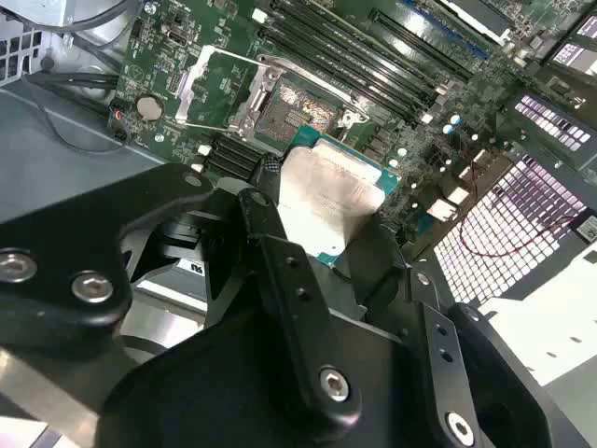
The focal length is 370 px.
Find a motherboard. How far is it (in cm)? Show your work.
Position in the image: (409, 81)
Opposite edges: (111, 116), (504, 116)
Span in the image = 504 - 111 = 393 px
Real span: about 32.3 cm
Depth = focal length * real span / span in the image = 370 * 32.3 / 393 = 30.4 cm
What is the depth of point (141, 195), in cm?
8.7
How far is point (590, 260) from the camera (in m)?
0.21
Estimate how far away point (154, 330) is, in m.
0.39
